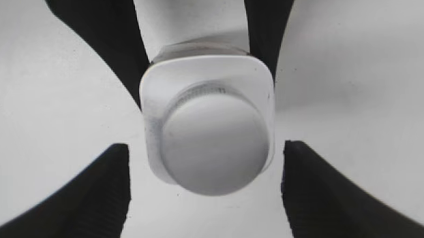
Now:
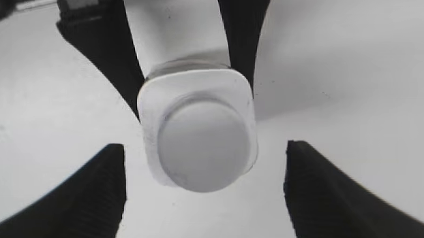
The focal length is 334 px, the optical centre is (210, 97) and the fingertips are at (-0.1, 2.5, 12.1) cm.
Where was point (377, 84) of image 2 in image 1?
[408, 77]
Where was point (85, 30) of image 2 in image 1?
[77, 3]
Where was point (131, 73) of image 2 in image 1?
[132, 56]
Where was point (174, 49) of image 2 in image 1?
[187, 29]
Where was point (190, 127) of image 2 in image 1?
[199, 121]
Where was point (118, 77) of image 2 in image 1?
[116, 59]
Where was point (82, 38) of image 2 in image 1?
[74, 13]
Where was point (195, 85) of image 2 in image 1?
[207, 72]
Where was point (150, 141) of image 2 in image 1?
[152, 133]
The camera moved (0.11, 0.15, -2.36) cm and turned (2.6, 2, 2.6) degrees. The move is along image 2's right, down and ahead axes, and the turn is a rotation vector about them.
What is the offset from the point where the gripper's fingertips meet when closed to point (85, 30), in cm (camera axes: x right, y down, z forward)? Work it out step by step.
In image 1: (77, 3)
Lens distortion: small
With the camera's turn undone = (77, 3) rotated by (-2.6, -2, -2.6) degrees = (61, 24)
Disparity in x = 61 - 85 = -24 px
Pixels from centre = 61 - 210 = -149 px
Depth = (focal length * move right - pixels from centre * move ahead) / disparity = (334 * 0.11 - (-149) * (-2.36)) / (-24) = (36.74 - 351.64) / (-24) = -314.9 / (-24) = 13.1 cm
Right of the camera = (x - centre x) * depth / focal length = (85 - 210) * 13.1 / 334 = -4.9 cm
Down from the camera = (y - centre y) * depth / focal length = (30 - 97) * 13.1 / 334 = -2.6 cm
From the fingertips = (right, down, depth) - fingertips = (-4.9, -2.6, 13.1) - (-0.1, 2.5, 12.1) = (-4.8, -5.1, 1.0) cm
Between the fingers? no
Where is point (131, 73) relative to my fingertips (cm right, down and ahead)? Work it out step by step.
In image 1: (132, 56)
Lens distortion: small
With the camera's turn undone = (132, 56) rotated by (-2.6, -2, -2.6) degrees = (119, 75)
Disparity in x = 119 - 131 = -12 px
Pixels from centre = 119 - 210 = -91 px
Depth = (focal length * move right - pixels from centre * move ahead) / disparity = (334 * 0.11 - (-91) * (-2.36)) / (-12) = (36.74 - 214.76) / (-12) = -178.02 / (-12) = 14.8 cm
Right of the camera = (x - centre x) * depth / focal length = (131 - 210) * 14.8 / 334 = -3.5 cm
Down from the camera = (y - centre y) * depth / focal length = (73 - 97) * 14.8 / 334 = -1.1 cm
From the fingertips = (right, down, depth) - fingertips = (-3.5, -1.1, 14.8) - (-0.1, 2.5, 12.1) = (-3.4, -3.6, 2.7) cm
Between the fingers? no
